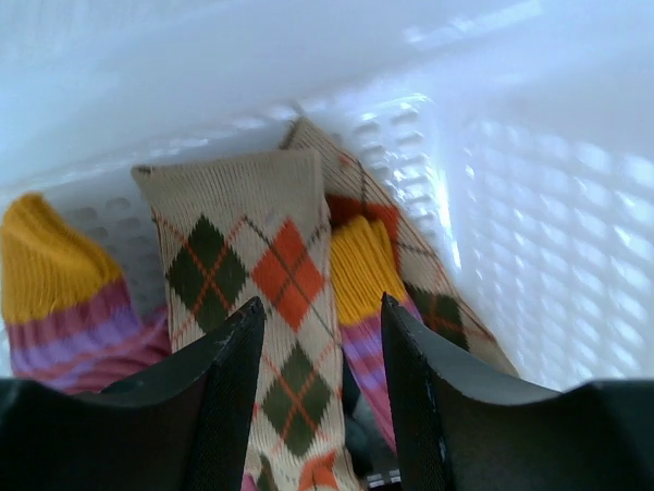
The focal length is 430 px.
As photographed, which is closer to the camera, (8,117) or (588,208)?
(588,208)

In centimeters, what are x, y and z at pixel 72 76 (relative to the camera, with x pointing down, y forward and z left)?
(-6.1, 15.4, 9.3)

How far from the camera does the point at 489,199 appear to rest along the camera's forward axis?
0.559 feet

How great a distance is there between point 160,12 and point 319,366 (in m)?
0.147

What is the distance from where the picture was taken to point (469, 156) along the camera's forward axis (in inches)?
6.67

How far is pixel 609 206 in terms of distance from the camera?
113mm

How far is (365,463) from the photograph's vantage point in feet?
0.773

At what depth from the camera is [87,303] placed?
14.4 centimetres

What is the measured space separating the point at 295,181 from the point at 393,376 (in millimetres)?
85

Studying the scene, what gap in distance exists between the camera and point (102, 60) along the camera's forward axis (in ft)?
0.500

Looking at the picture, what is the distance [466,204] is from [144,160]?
13.6cm

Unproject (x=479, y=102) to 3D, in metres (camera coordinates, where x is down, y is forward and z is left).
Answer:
(-0.053, 0.158, -0.056)

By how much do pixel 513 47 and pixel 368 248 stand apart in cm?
9.6

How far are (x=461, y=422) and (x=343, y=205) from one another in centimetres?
12.5

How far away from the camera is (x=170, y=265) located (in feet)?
0.553

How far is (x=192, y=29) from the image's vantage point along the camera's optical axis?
0.149 metres

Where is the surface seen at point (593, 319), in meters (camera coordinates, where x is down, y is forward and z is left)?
(0.024, 0.138, -0.087)

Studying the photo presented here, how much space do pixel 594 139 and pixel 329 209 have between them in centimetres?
12.1

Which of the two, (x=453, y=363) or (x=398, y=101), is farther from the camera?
(x=398, y=101)

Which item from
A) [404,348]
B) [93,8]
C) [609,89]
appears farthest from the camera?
[609,89]

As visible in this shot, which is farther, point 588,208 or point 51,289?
point 51,289

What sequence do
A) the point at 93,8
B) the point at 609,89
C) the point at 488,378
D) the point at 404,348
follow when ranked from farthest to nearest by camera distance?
the point at 609,89 > the point at 93,8 > the point at 404,348 > the point at 488,378

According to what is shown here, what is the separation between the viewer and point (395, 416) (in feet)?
0.380
